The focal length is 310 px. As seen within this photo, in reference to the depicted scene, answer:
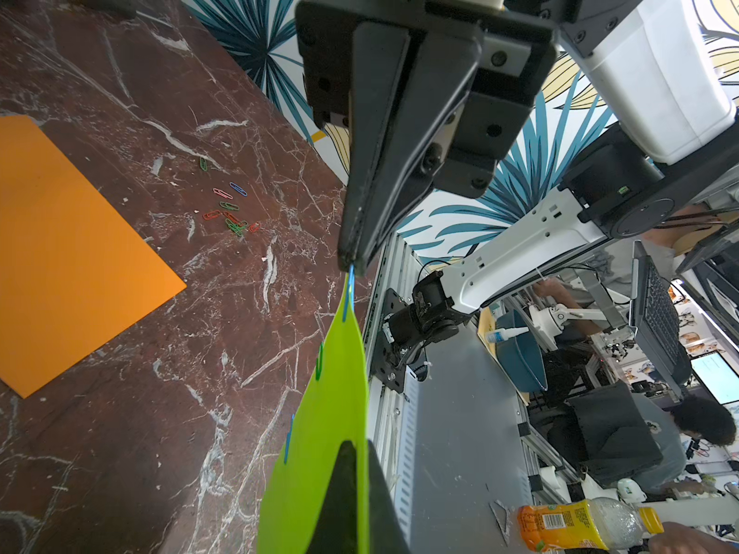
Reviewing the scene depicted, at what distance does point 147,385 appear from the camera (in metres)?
0.264

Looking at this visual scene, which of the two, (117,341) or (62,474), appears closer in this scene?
(62,474)

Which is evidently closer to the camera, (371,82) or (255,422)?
(371,82)

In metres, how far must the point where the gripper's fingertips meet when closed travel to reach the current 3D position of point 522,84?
0.144

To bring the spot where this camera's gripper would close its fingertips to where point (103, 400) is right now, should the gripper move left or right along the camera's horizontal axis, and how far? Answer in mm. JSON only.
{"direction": "left", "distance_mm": 208}

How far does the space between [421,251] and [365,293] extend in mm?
312

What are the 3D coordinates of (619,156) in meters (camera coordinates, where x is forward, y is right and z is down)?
(0.335, 0.259, -0.118)

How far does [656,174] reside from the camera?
12.33 inches

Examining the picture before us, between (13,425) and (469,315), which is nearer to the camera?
(13,425)

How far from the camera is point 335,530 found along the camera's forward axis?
63 mm

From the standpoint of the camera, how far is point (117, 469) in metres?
0.226

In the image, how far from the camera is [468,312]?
46.3 cm

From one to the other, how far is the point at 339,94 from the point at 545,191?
0.689m

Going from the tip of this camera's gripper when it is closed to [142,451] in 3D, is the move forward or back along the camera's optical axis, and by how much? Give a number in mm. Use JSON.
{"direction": "forward", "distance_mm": 146}

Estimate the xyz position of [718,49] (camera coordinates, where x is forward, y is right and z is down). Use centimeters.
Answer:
(52.9, 56.4, -34.6)

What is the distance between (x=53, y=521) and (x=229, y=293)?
22.1cm

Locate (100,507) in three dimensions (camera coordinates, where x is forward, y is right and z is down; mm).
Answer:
(211, -191, 153)

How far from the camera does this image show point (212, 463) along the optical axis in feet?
0.900

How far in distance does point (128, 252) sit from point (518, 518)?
0.749 metres

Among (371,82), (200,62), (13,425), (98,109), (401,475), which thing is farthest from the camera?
(200,62)

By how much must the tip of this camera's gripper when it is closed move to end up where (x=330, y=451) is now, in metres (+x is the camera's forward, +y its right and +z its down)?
(0.013, -0.009, 0.007)

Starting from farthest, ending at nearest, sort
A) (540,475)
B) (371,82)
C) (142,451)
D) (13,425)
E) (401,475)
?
(540,475) → (401,475) → (142,451) → (13,425) → (371,82)

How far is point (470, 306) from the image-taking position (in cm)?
45.7

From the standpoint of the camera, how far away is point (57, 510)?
0.196 metres

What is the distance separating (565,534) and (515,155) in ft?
2.162

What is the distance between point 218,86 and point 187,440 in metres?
0.537

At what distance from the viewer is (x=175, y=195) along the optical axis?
1.218ft
